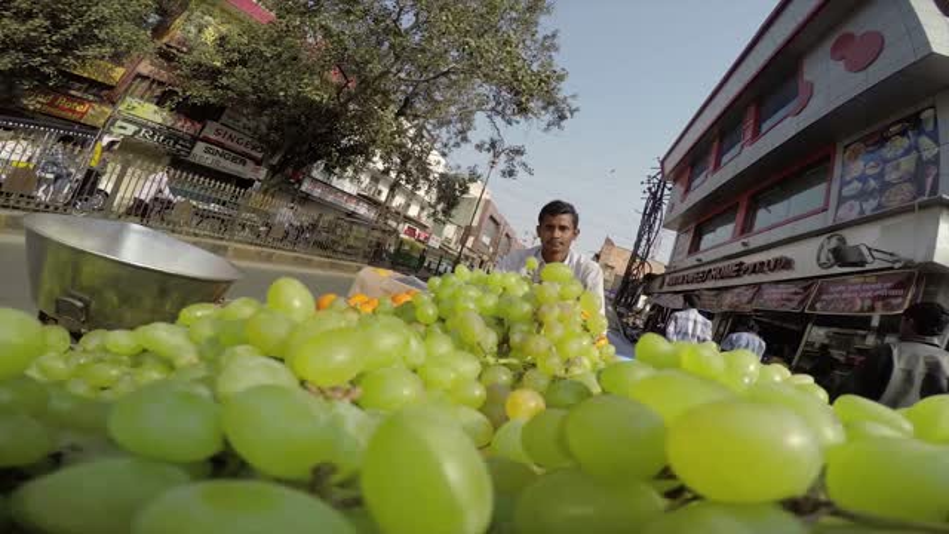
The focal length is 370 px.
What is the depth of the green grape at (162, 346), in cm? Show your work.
Endpoints: (140, 326), (198, 361)
Actual size ≈ 2.8 cm
Size in pixels = √((198 − 140)² + (361 − 326)²) = 68 px
Depth = focal length × actual size ÷ size in pixels = 370 × 2.8 ÷ 68 = 15.2 cm
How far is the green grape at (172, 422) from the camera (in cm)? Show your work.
Endpoints: (106, 422), (221, 422)
Actual size ≈ 2.6 cm
Size in pixels = 221 − 106 = 115 px
Depth = focal length × actual size ÷ size in pixels = 370 × 2.6 ÷ 115 = 8.4 cm
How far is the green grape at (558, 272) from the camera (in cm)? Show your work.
Endpoints: (539, 272), (573, 274)
Actual size ≈ 9.7 cm
Size in pixels = √((573 − 539)² + (274 − 272)²) = 34 px
Depth = focal length × actual size ÷ size in pixels = 370 × 9.7 ÷ 34 = 105.6 cm
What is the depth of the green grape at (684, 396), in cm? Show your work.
Endpoints: (627, 392), (732, 395)
Actual size ≈ 2.5 cm
Size in pixels = √((732 − 627)² + (395 − 392)²) = 105 px
Depth = focal length × actual size ÷ size in pixels = 370 × 2.5 ÷ 105 = 8.8 cm
